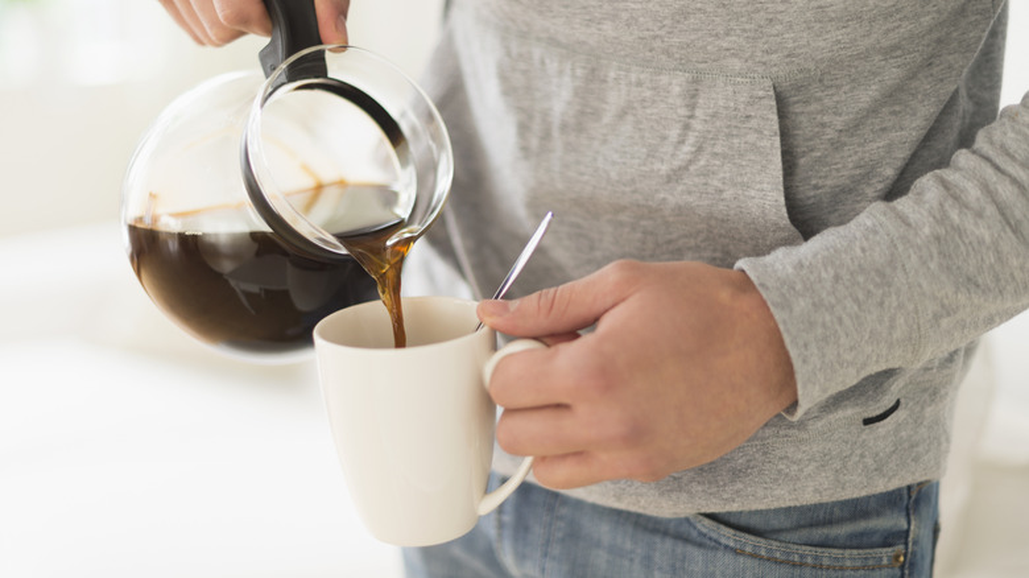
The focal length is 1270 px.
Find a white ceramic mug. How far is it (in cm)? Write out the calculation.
Pixel: (414, 416)
Endpoints: (380, 302), (438, 543)
Span in the image = sqrt((438 - 380)^2 + (543 - 302)^2) = 248 px
True span ≈ 10.7 cm
Depth = focal length * true span / span in the image = 1270 * 10.7 / 248 = 54.8 cm
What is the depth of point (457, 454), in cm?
55.3
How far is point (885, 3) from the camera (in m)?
0.584
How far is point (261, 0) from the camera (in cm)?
60.6
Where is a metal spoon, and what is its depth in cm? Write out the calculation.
Pixel: (521, 259)
Endpoints: (476, 330), (552, 211)
Span in the image = sqrt((552 - 476)^2 + (330 - 211)^2) = 141 px
True span ≈ 6.2 cm
Depth = focal length * true span / span in the image = 1270 * 6.2 / 141 = 55.8 cm
